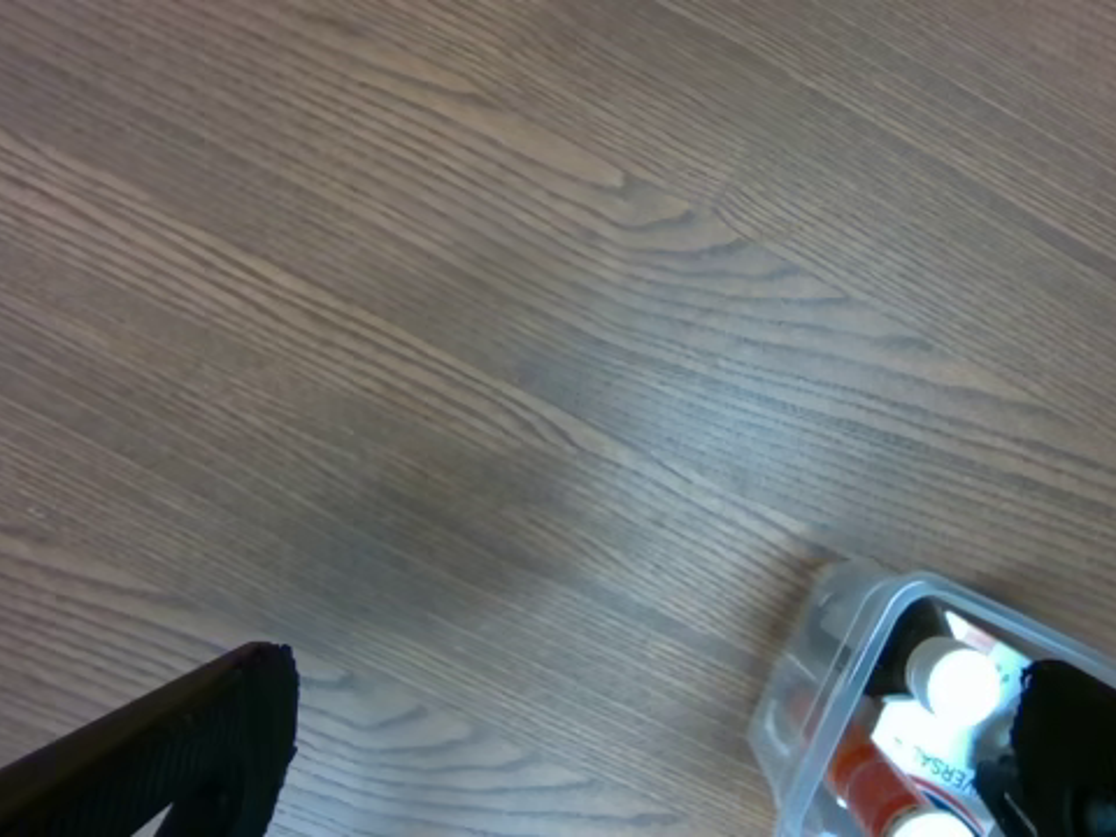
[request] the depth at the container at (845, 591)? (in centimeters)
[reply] 39.8 cm
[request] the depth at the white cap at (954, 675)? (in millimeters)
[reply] 285 mm
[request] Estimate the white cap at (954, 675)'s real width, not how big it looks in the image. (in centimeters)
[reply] 3.5 cm
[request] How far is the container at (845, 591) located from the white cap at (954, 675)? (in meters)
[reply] 0.114 m
